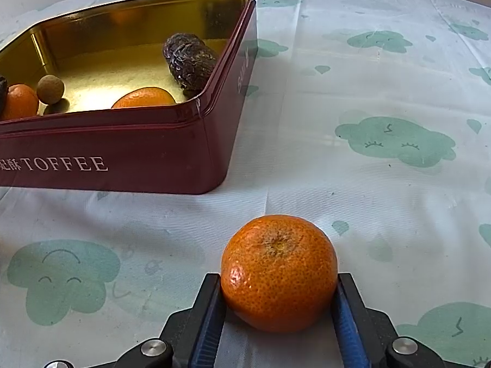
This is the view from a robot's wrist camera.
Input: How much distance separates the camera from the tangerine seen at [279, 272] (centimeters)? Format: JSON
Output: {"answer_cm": 10.2}
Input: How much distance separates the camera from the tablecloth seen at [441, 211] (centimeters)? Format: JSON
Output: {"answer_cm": 15.3}
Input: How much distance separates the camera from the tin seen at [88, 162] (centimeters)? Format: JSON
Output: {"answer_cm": 14.7}
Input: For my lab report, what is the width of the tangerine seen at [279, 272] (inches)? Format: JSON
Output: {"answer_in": 1.5}
